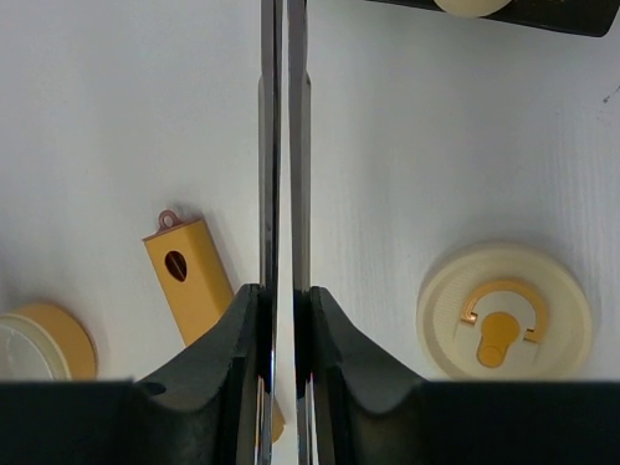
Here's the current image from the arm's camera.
depth of the surface at 270,32
[centimetres] -> 35.7cm
Determine the distance from the surface at 377,96 to the surface at 548,123. [centimetres] -> 11.6cm
Quick one: depth of the surface at 548,123, in centimetres? -> 32.6cm
Find the distance between the surface at 308,77 and the camera. [centimetres] -> 35.8cm
If I'm looking through this camera, how far away is the surface at 288,234, in centimetres? -> 38.7cm
Judge whether the surface at 377,96 lies more than 50cm away from the camera. Answer yes or no. -> no
